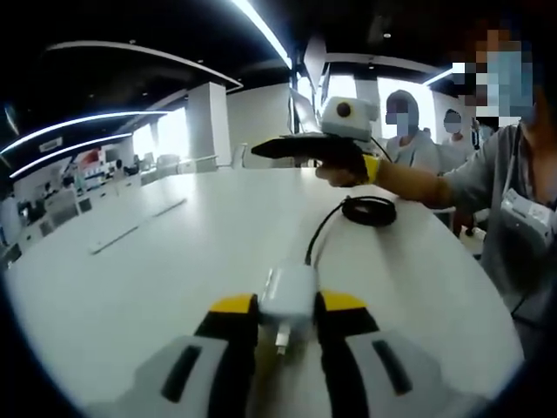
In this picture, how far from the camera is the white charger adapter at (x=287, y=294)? 10 centimeters.
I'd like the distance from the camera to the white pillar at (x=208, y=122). 389 centimeters.
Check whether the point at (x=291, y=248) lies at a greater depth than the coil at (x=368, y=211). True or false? False.
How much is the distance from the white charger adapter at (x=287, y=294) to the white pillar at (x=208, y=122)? 474 centimeters.
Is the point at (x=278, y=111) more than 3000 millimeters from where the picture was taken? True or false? True.
